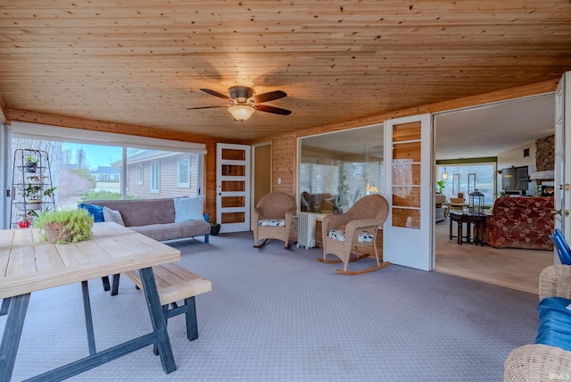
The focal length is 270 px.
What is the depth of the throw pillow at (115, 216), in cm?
400.4
